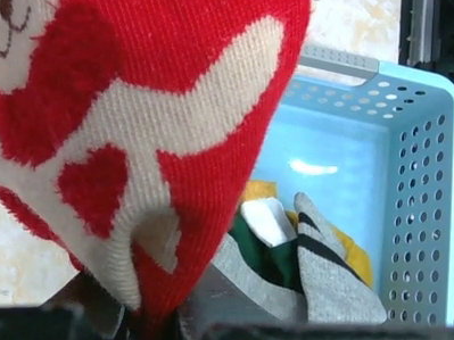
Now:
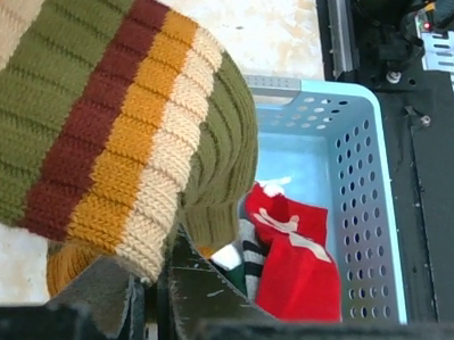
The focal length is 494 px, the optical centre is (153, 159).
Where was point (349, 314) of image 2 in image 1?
[386, 315]
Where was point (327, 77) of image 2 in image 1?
[402, 65]
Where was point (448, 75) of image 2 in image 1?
out of view
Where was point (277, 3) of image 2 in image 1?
out of view
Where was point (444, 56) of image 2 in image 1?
out of view
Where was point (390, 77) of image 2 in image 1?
out of view
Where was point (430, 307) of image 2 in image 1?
out of view
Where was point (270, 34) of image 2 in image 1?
[347, 10]
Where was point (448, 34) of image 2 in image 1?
out of view
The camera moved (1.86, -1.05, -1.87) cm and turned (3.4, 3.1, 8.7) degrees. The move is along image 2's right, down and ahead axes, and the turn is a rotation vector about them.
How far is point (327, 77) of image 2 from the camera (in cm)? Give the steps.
In image 1: (402, 65)
Lens distortion: small
Corrected for the turn = (402, 65) rotated by (-3.4, -3.1, -8.7) degrees = (353, 64)
Shift in x = 353 - 327 = 26 px
Pixels from centre = 353 - 153 = 200 px
Depth = (focal length × move right - pixels from centre × move ahead) / shift = (494 × 1.86 - 200 × (-1.87)) / 26 = (918.84 - (-374)) / 26 = 1292.84 / 26 = 49.7 cm
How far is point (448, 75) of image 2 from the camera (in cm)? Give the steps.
In image 1: out of view, so can't triangulate
Estimated depth ≈ 50.3 cm
